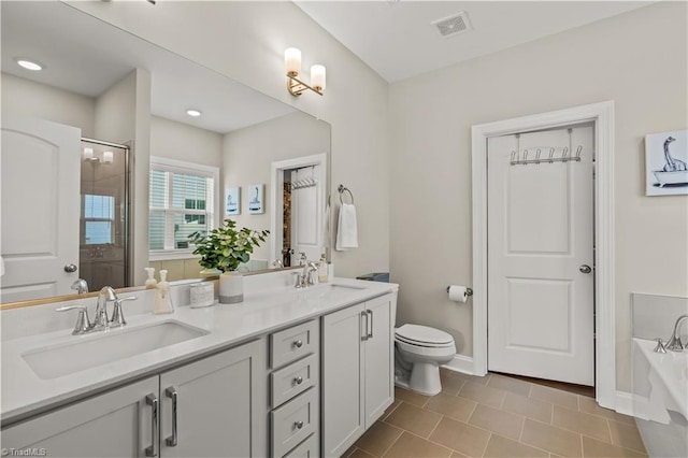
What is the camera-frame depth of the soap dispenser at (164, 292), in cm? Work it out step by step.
Opposite edges: (159, 270), (167, 313)
True size parallel to the image plane ~ 18.6 cm
Size in the image = sqrt((167 - 159)**2 + (313 - 270)**2) = 44 px
Focal length ~ 330 px
Distance = focal length * true size / size in the image = 330 * 18.6 / 44 = 139.5 cm
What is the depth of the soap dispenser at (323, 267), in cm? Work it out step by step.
Opposite edges: (322, 253), (323, 282)
True size parallel to the image plane ~ 20.7 cm
Size in the image = sqrt((323 - 322)**2 + (282 - 253)**2) = 29 px
Distance = focal length * true size / size in the image = 330 * 20.7 / 29 = 235.6 cm
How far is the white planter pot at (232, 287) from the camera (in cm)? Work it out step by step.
Opposite edges: (231, 271), (231, 303)
True size parallel to the image plane ~ 16.0 cm
Size in the image = 303 - 271 = 32 px
Distance = focal length * true size / size in the image = 330 * 16.0 / 32 = 165.0 cm
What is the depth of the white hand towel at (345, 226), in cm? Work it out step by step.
Opposite edges: (346, 203), (346, 249)
True size parallel to the image plane ~ 36.1 cm
Size in the image = 249 - 203 = 46 px
Distance = focal length * true size / size in the image = 330 * 36.1 / 46 = 259.0 cm
